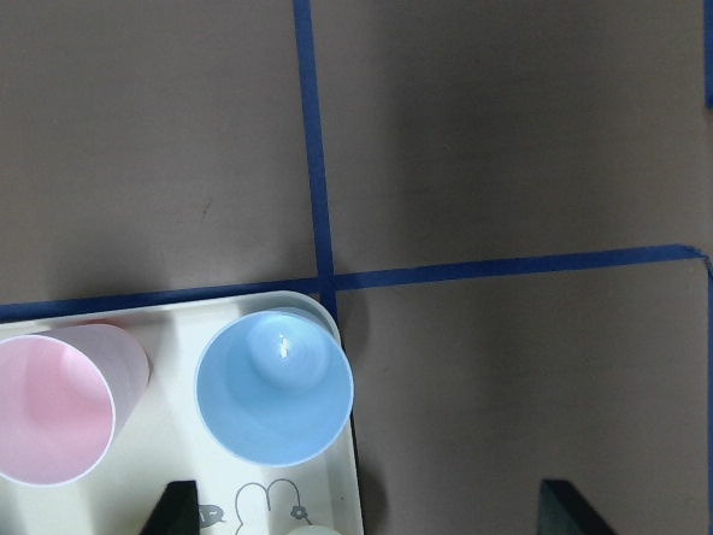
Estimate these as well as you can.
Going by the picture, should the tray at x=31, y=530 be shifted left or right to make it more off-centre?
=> Left.
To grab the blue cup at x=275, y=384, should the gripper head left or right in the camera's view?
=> Left.
